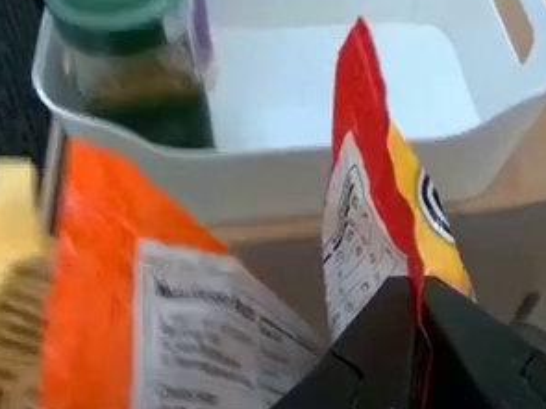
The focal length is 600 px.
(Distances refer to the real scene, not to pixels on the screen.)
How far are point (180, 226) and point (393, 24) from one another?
24.4cm

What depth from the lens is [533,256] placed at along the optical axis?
194mm

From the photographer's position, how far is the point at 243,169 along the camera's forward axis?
22.7 centimetres

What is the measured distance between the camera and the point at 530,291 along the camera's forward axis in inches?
8.46

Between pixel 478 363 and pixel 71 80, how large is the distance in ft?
0.576

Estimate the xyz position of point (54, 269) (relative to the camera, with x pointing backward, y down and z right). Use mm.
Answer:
(-114, 12, -39)

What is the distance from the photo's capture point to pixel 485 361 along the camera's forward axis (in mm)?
69

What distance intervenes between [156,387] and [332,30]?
263mm

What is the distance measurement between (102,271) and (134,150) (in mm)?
108

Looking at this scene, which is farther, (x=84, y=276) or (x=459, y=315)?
(x=84, y=276)

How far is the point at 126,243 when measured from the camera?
0.392ft

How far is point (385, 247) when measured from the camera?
0.113m

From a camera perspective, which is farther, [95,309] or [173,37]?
[173,37]

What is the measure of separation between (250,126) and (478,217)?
14.6cm

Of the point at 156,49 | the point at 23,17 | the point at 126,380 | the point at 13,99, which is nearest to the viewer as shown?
the point at 126,380

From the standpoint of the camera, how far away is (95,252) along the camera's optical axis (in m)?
0.114

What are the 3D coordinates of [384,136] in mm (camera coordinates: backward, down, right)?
(-118, -14, 22)

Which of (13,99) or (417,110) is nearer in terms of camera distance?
(417,110)

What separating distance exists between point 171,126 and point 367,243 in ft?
0.391

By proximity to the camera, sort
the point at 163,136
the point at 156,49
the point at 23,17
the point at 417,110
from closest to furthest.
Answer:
the point at 156,49 < the point at 163,136 < the point at 417,110 < the point at 23,17

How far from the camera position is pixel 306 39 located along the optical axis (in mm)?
329

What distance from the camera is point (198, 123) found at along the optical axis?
22.5 centimetres

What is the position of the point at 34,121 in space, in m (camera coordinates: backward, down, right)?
(-0.670, -0.089, -0.250)
